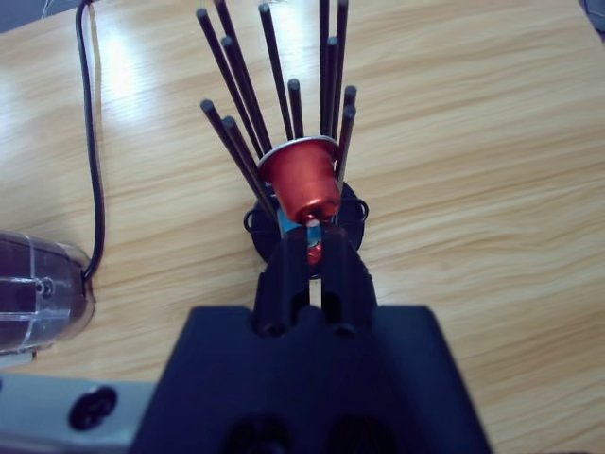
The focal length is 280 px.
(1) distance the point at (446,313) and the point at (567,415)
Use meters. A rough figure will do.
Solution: ~0.14 m
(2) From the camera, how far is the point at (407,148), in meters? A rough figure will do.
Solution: ~0.29 m
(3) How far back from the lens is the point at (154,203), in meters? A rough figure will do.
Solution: ~0.28 m
